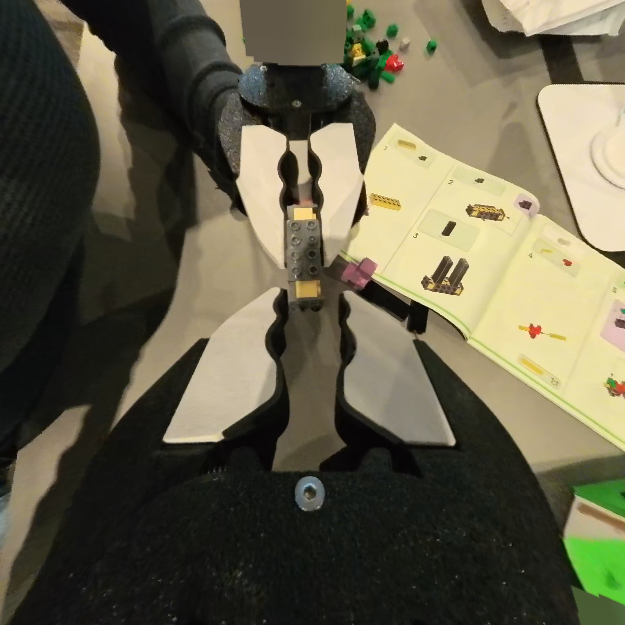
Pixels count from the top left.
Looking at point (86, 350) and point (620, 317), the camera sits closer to point (86, 350).
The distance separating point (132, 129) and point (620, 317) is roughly 548 mm.
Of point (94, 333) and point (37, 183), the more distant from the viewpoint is point (94, 333).
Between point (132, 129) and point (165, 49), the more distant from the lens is point (132, 129).
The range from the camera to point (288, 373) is 239 mm.
